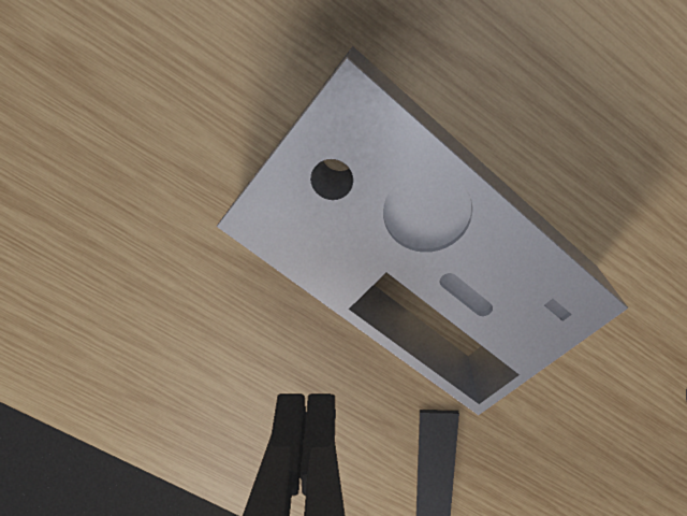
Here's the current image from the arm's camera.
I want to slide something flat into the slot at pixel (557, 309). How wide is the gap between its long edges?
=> 6 mm
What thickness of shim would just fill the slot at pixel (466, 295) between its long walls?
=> 9 mm
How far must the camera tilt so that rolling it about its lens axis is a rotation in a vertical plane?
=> 61°
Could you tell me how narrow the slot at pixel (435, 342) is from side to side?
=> 30 mm
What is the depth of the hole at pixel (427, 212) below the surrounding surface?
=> 4 mm
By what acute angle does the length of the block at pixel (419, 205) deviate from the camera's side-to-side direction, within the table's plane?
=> 39°
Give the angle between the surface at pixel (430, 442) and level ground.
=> 0°
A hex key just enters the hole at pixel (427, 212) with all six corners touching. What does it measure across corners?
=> 41 mm
